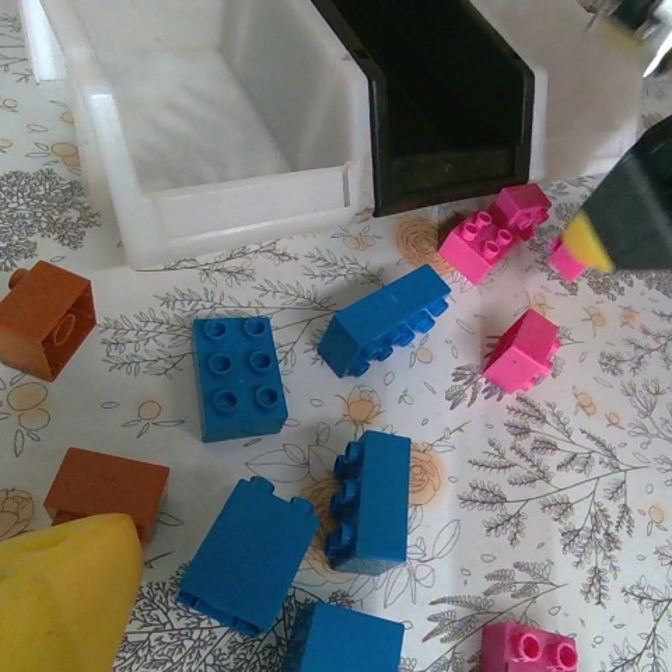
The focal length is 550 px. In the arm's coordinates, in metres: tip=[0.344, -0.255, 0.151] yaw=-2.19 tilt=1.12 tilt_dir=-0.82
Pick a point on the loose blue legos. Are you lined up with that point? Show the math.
Loose blue legos: at (248, 553)
Spot straight below the gripper: (273, 637)
Error right in the picture ~ -0.017 m
Error up in the picture ~ 0.020 m
Picture right, in the arm's axes = (cos(yaw), sin(yaw)) = (cos(-2.19), sin(-2.19)) = (-0.580, -0.814)
Picture up, in the arm's axes = (-sin(yaw), cos(yaw)) = (0.814, -0.580)
Move = error right * picture right + error up * picture up = -0.017 * (-0.580, -0.814) + 0.020 * (0.814, -0.580) = (0.026, 0.002) m
Target = tip + move = (0.344, -0.255) + (0.026, 0.002) = (0.370, -0.253) m
Length of the move = sqrt(0.026**2 + 0.002**2) = 0.026 m
Lined up (within 0.02 m)? 0.026 >= 0.02, so no
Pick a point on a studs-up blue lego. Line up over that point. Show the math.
Studs-up blue lego: at (238, 375)
Spot straight below the gripper: (273, 637)
Error right in the picture ~ -0.029 m
Error up in the picture ~ 0.090 m
Picture right, in the arm's axes = (cos(yaw), sin(yaw)) = (cos(-2.19), sin(-2.19)) = (-0.580, -0.814)
Picture up, in the arm's axes = (-sin(yaw), cos(yaw)) = (0.814, -0.580)
Move = error right * picture right + error up * picture up = -0.029 * (-0.580, -0.814) + 0.090 * (0.814, -0.580) = (0.090, -0.029) m
Target = tip + move = (0.344, -0.255) + (0.090, -0.029) = (0.434, -0.284) m
Length of the move = sqrt(0.090**2 + (-0.029)**2) = 0.095 m
Lined up to begin with (within 0.02 m)? 0.095 >= 0.02, so no
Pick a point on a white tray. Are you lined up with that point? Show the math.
White tray: at (227, 210)
Spot straight below the gripper: (273, 637)
Error right in the picture ~ -0.048 m
Error up in the picture ~ 0.156 m
Picture right, in the arm's axes = (cos(yaw), sin(yaw)) = (cos(-2.19), sin(-2.19)) = (-0.580, -0.814)
Picture up, in the arm's axes = (-sin(yaw), cos(yaw)) = (0.814, -0.580)
Move = error right * picture right + error up * picture up = -0.048 * (-0.580, -0.814) + 0.156 * (0.814, -0.580) = (0.155, -0.051) m
Target = tip + move = (0.344, -0.255) + (0.155, -0.051) = (0.499, -0.306) m
Length of the move = sqrt(0.155**2 + (-0.051)**2) = 0.163 m
Lined up (within 0.02 m)? 0.163 >= 0.02, so no
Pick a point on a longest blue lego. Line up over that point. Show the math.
Longest blue lego: at (388, 319)
Spot straight below the gripper: (273, 637)
Error right in the picture ~ 0.029 m
Error up in the picture ~ 0.124 m
Picture right, in the arm's axes = (cos(yaw), sin(yaw)) = (cos(-2.19), sin(-2.19)) = (-0.580, -0.814)
Picture up, in the arm's axes = (-sin(yaw), cos(yaw)) = (0.814, -0.580)
Move = error right * picture right + error up * picture up = 0.029 * (-0.580, -0.814) + 0.124 * (0.814, -0.580) = (0.084, -0.096) m
Target = tip + move = (0.344, -0.255) + (0.084, -0.096) = (0.428, -0.351) m
Length of the move = sqrt(0.084**2 + (-0.096)**2) = 0.128 m
Lined up to begin with (within 0.02 m)? 0.128 >= 0.02, so no
